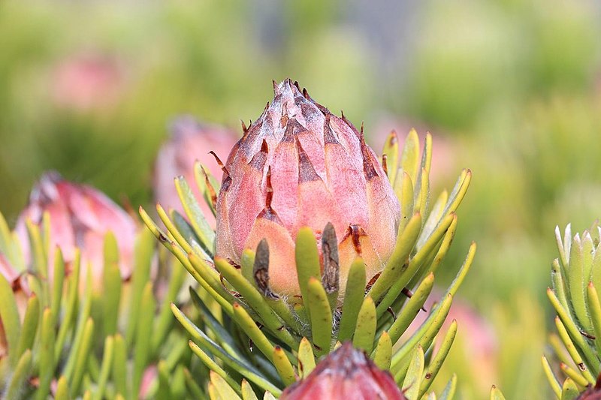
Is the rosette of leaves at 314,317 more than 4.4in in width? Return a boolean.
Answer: false
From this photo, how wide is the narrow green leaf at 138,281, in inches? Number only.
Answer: 0.2
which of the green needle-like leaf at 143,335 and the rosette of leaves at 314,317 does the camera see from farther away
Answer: green needle-like leaf
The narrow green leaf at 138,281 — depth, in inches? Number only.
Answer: 12.6
